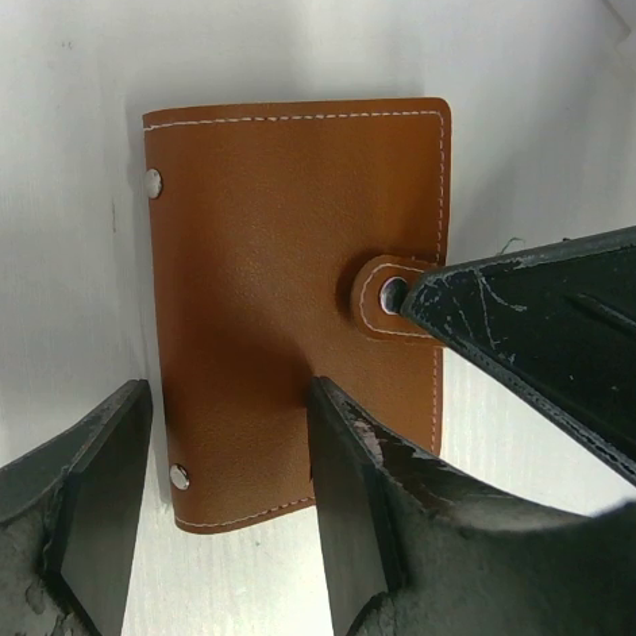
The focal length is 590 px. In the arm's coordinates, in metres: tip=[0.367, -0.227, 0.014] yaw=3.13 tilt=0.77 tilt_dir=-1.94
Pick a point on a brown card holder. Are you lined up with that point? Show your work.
Brown card holder: at (297, 207)
Spot straight below the gripper: (225, 389)
Gap right in the picture ≈ 0.016 m
Gap up in the picture ≈ 0.045 m
Picture right, in the arm's axes = (cos(yaw), sin(yaw)) = (cos(3.13), sin(3.13)) = (-1.000, 0.012)
Picture up, in the arm's axes = (-sin(yaw), cos(yaw)) = (-0.012, -1.000)
Move = gap right * picture right + gap up * picture up = 0.016 * (-1.000, 0.012) + 0.045 * (-0.012, -1.000) = (-0.017, -0.045) m
New position = tip + move = (0.367, -0.227) + (-0.017, -0.045) = (0.350, -0.272) m
Length of the move = sqrt((-0.017)^2 + (-0.045)^2) = 0.048 m
Lined up (within 0.02 m)? 0.048 >= 0.02, so no
